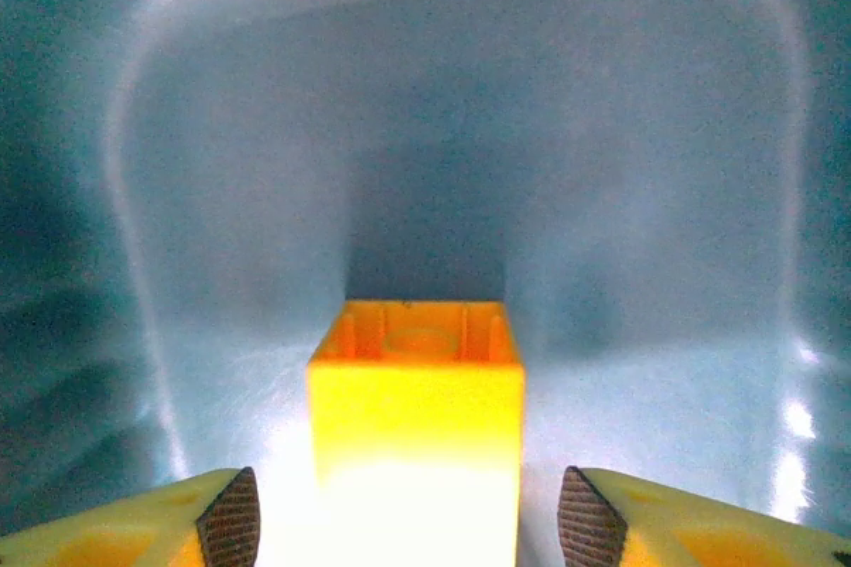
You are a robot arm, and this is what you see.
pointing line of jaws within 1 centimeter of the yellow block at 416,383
no
